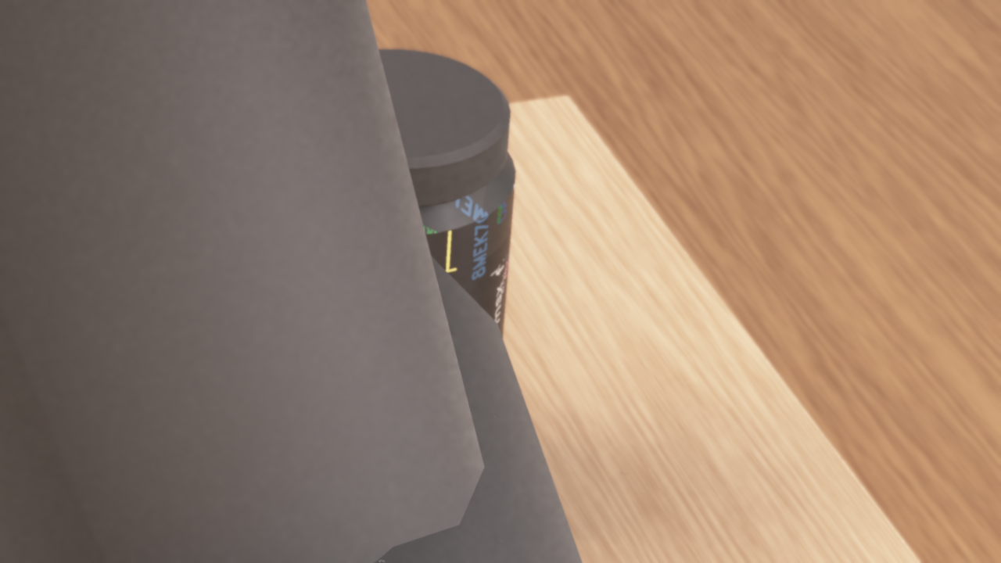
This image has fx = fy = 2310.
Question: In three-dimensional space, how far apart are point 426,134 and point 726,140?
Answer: My estimate is 1661 mm.

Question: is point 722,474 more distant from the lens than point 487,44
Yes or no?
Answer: no

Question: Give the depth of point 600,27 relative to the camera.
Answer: Roughly 2382 mm.

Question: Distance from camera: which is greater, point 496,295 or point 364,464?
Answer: Looks like point 496,295.

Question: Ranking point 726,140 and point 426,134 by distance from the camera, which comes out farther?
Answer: Point 726,140 is the more distant one.

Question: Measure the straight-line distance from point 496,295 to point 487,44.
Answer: Close to 1754 mm.

